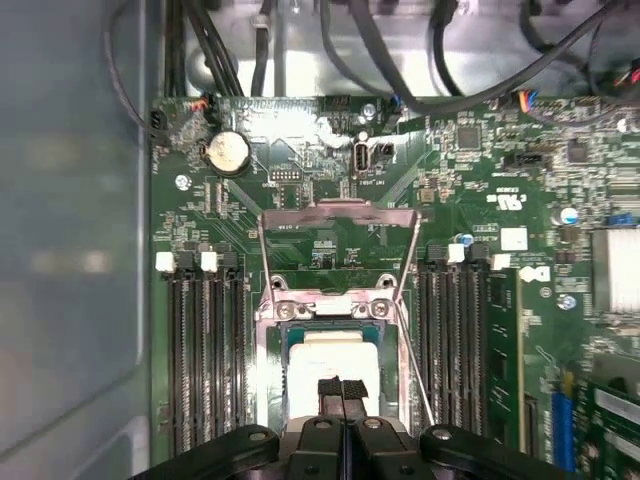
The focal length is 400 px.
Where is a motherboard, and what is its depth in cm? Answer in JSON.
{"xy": [347, 237], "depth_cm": 20.2}
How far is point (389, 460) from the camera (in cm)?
8.8
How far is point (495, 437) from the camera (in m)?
0.188
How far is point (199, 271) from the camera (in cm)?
19.3
